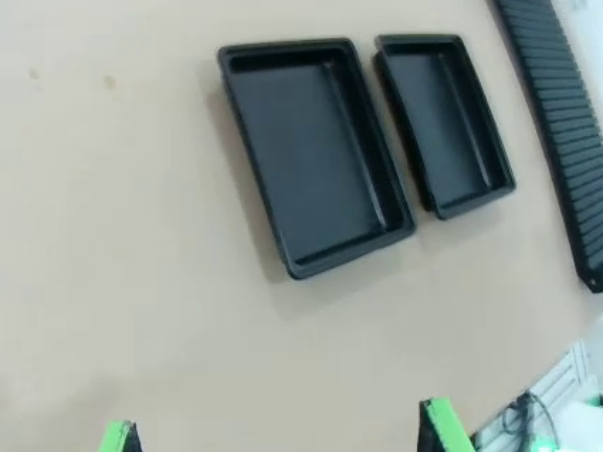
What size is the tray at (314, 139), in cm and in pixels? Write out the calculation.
True size ≈ 19.0 cm
Edges: (283, 43), (354, 258)
Apparent size = sqrt((354 - 283)^2 + (258 - 43)^2) = 226 px
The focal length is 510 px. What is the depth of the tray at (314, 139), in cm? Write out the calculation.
Depth = focal length * true size / apparent size = 510 * 19.0 / 226 = 42.9 cm
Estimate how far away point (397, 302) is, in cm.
46.1
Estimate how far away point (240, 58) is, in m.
0.382
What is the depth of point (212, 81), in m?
0.393
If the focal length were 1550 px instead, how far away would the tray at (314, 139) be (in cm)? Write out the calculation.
Depth = focal length * true size / apparent size = 1550 * 19.0 / 226 = 130.3 cm
